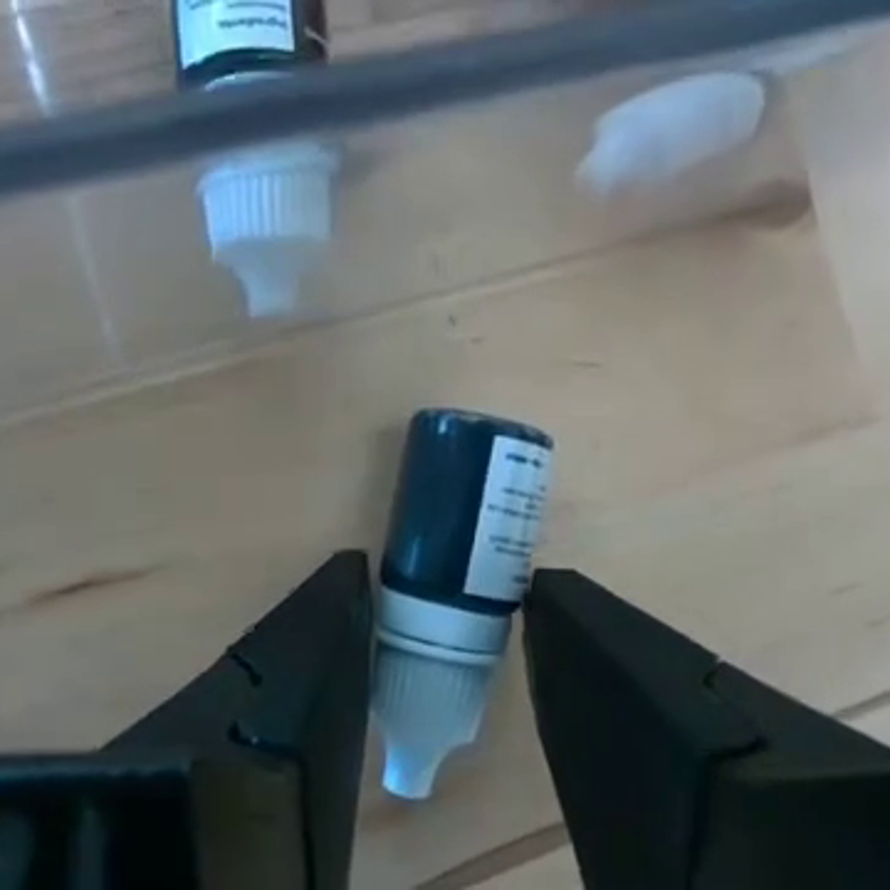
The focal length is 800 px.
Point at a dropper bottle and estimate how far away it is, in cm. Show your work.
Position in the image: (475, 461)
Edge pixels: (409, 798), (487, 415)
Apparent span = sqrt((487 - 409)^2 + (798 - 415)^2) = 391 px
Real span ≈ 5.0 cm
Distance from the camera = focal length * real span / apparent span = 800 * 5.0 / 391 = 10.2 cm
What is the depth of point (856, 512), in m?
0.126
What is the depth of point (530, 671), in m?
0.098
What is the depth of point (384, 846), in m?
0.108
